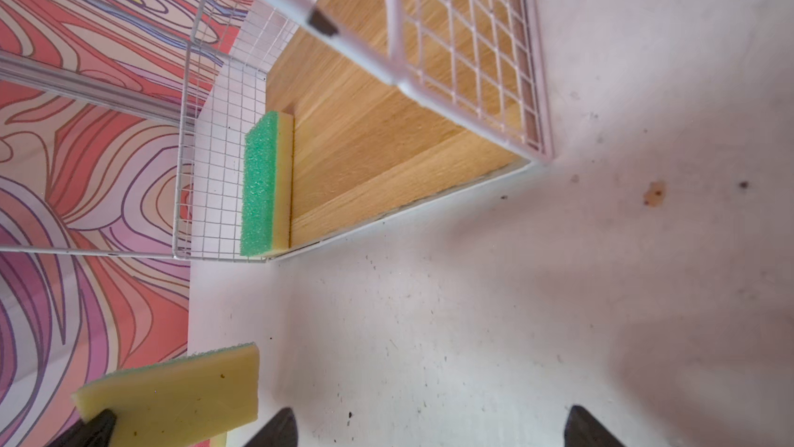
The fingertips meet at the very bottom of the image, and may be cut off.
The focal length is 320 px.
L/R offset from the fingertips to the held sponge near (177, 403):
left 206 mm
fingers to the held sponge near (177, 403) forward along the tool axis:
111 mm
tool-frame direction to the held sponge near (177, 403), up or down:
down
